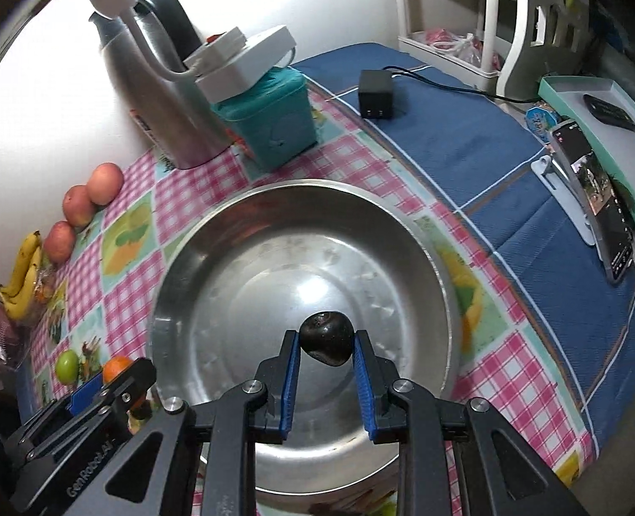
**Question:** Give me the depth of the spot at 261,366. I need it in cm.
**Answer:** About 9.0 cm.

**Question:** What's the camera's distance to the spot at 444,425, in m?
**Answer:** It's 0.059 m away.

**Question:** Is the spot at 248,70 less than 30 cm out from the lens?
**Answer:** yes

